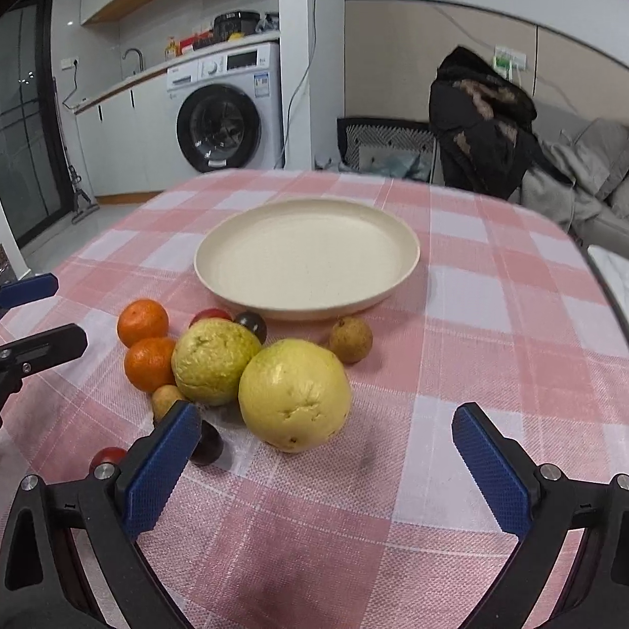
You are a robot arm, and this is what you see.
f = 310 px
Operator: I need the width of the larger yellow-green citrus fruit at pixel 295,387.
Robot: 0.049 metres.
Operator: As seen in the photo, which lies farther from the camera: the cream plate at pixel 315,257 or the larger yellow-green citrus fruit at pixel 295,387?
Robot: The cream plate.
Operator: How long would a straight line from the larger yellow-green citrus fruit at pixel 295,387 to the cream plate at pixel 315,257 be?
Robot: 0.182 metres.
